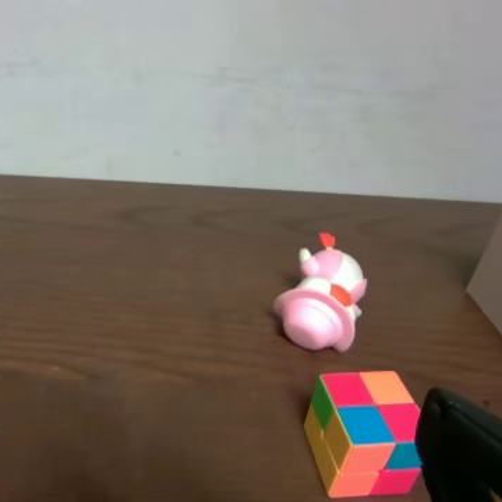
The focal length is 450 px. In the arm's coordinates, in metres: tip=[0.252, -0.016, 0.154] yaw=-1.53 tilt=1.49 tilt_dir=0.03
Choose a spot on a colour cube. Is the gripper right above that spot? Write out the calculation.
Colour cube: at (361, 420)
Going straight down, the gripper lands: below the image
Gap right in the image ≈ 0.102 m
Gap up in the image ≈ 0.099 m
Image right, in the arm's axes = (cos(yaw), sin(yaw)) = (cos(-1.53), sin(-1.53)) = (0.041, -0.999)
Image up, in the arm's axes = (-sin(yaw), cos(yaw)) = (0.999, 0.041)
Move = gap right × image right + gap up × image up = 0.102 × (0.041, -0.999) + 0.099 × (0.999, 0.041) = (0.103, -0.098) m
Goal = tip + move = (0.252, -0.016) + (0.103, -0.098) = (0.355, -0.114) m
Length of the move = √(0.103² + (-0.098)²) = 0.142 m
Lined up (within 0.02 m)? 0.142 ≥ 0.02, so no
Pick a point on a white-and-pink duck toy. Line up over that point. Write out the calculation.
White-and-pink duck toy: at (318, 308)
Going straight down, the gripper lands: below the image
Gap right in the image ≈ 0.104 m
Gap up in the image ≈ 0.206 m
Image right, in the arm's axes = (cos(yaw), sin(yaw)) = (cos(-1.53), sin(-1.53)) = (0.041, -0.999)
Image up, in the arm's axes = (-sin(yaw), cos(yaw)) = (0.999, 0.041)
Move = gap right × image right + gap up × image up = 0.104 × (0.041, -0.999) + 0.206 × (0.999, 0.041) = (0.210, -0.095) m
Goal = tip + move = (0.252, -0.016) + (0.210, -0.095) = (0.462, -0.111) m
Length of the move = √(0.210² + (-0.095)²) = 0.230 m
Lined up before moving (within 0.02 m)? 0.230 ≥ 0.02, so no
